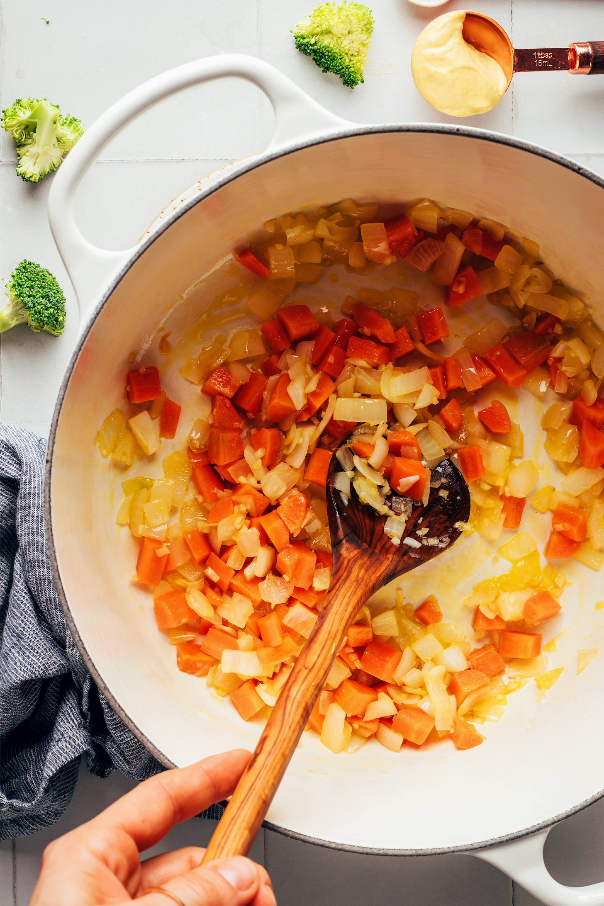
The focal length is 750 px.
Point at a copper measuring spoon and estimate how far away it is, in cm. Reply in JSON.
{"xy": [532, 56], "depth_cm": 33.5}
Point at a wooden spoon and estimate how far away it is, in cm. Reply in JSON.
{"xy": [328, 635], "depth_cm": 29.7}
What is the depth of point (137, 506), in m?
0.329
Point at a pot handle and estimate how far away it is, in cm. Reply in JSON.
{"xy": [132, 105], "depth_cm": 25.2}
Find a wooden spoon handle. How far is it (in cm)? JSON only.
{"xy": [286, 723], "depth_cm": 27.1}
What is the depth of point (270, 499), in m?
0.339
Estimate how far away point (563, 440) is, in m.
0.346
